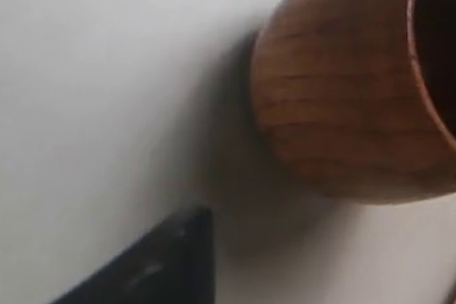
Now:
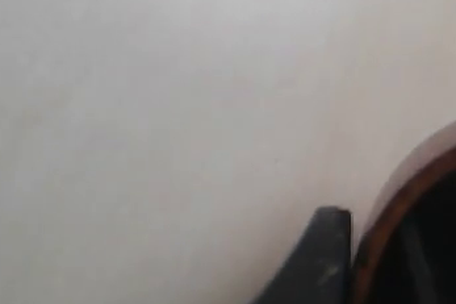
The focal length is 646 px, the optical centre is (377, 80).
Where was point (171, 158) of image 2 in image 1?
[82, 105]
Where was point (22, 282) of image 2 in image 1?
out of view
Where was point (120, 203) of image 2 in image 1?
[22, 137]
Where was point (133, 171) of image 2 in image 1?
[41, 110]
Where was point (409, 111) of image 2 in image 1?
hidden
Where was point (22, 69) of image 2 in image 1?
out of view
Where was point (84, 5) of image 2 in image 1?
out of view
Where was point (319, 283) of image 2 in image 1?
on the gripper
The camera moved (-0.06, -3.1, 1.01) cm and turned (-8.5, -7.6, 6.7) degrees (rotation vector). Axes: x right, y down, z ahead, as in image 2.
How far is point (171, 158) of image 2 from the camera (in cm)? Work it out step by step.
Match in image 1: (82, 105)
Lens distortion: small
Corrected for the turn = (82, 105) rotated by (8.5, 7.6, -6.7) degrees = (179, 38)
Parallax in y = 38 - 158 = -120 px
Pixels from centre = 38 - 80 = -42 px
Depth = (focal length × move down - pixels from centre × move ahead) / parallax = (646 × (-3.1) - (-42) × 1.01) / (-120) = (-2002.6 - (-42.42)) / (-120) = -1960.18 / (-120) = 16.3 cm
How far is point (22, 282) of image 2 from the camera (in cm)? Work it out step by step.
Match in image 1: out of view, so can't triangulate
Estimated depth ≈ 14.3 cm
